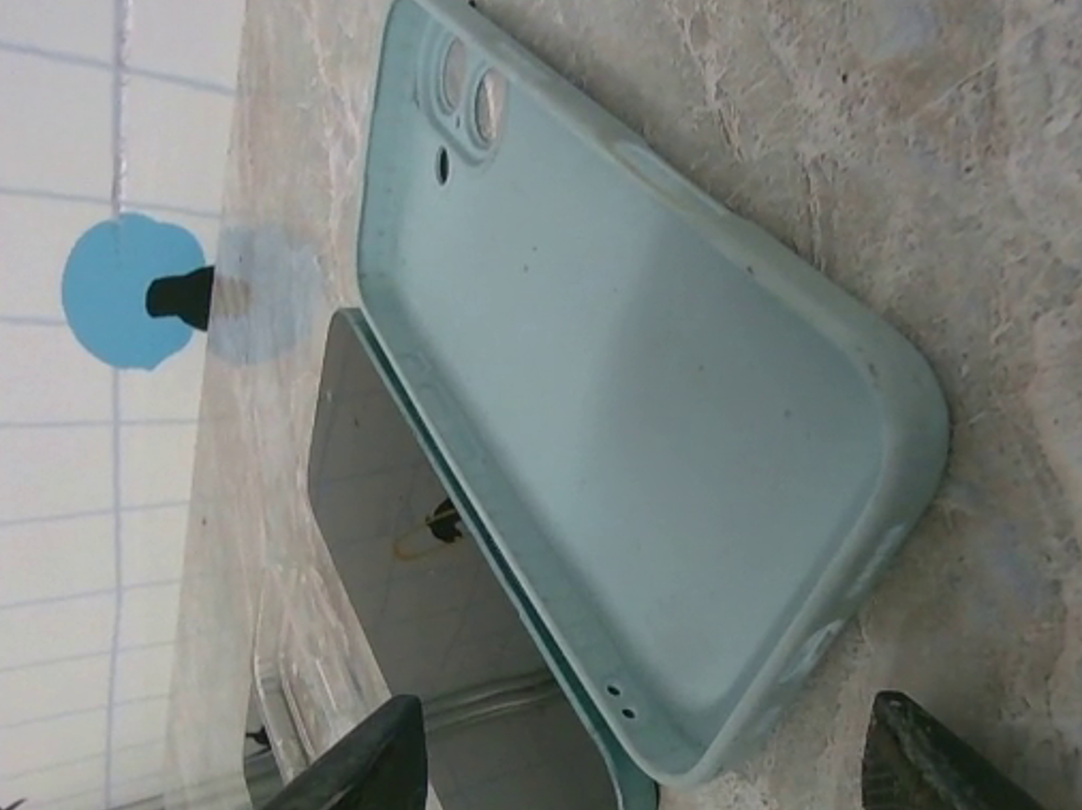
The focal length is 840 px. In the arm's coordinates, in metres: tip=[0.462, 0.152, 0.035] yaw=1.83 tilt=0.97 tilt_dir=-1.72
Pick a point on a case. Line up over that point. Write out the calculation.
Case: at (644, 394)
Going straight down, the gripper lands at: (760, 700)
Offset right in the image ≈ -0.033 m
Offset up in the image ≈ 0.037 m
Image right, in the arm's axes = (cos(yaw), sin(yaw)) = (cos(1.83), sin(1.83)) = (-0.256, 0.967)
Image up, in the arm's axes = (-sin(yaw), cos(yaw)) = (-0.967, -0.256)
Move = offset right * image right + offset up * image up = -0.033 * (-0.256, 0.967) + 0.037 * (-0.967, -0.256) = (-0.027, -0.041) m
Target = tip + move = (0.462, 0.152) + (-0.027, -0.041) = (0.435, 0.111) m
Length of the move = sqrt((-0.027)^2 + (-0.041)^2) = 0.049 m
Lined up before moving (within 0.02 m)? 0.049 >= 0.02, so no
